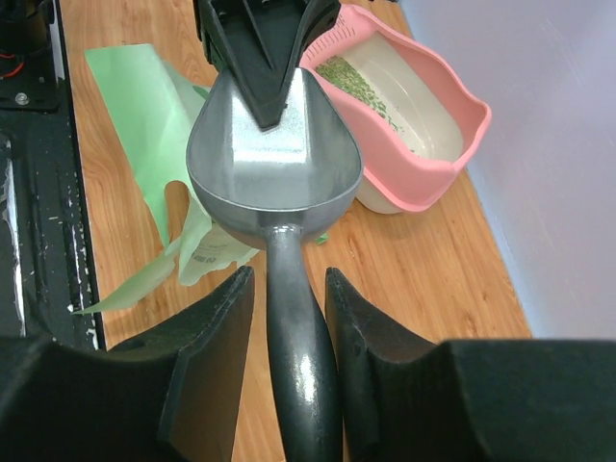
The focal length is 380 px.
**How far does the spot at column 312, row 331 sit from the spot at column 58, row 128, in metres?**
About 0.480 metres.

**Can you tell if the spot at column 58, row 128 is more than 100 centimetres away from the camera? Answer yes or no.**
No.

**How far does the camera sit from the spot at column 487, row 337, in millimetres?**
About 656 millimetres.

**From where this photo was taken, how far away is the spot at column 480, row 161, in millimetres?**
About 787 millimetres.

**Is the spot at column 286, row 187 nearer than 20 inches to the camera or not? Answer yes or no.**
Yes.

